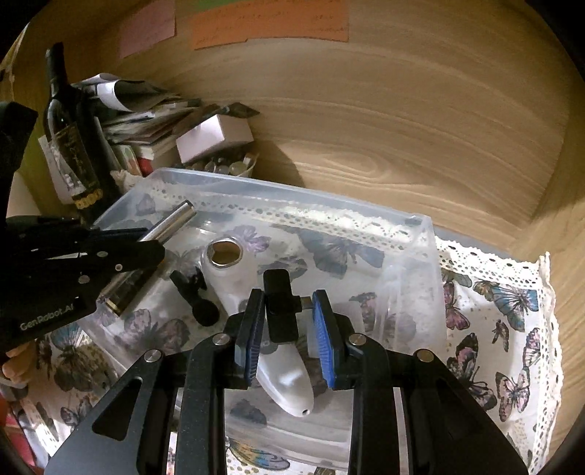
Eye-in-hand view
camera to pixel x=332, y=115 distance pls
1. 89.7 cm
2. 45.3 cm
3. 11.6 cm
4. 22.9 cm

4

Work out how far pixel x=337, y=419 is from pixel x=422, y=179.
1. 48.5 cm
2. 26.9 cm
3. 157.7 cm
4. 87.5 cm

2

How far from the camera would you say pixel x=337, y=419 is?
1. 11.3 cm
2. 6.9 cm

1

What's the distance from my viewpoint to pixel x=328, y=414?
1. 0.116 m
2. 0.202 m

1

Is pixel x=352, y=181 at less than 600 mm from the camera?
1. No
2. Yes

2

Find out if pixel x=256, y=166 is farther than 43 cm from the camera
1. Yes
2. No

2

